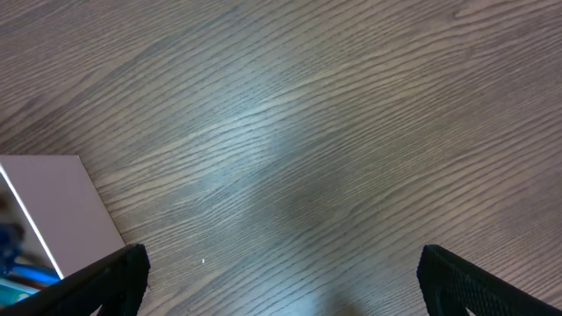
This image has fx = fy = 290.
Input: how far r the fingers from the container
I need it in mm. Leave out the unit.
Output: 275
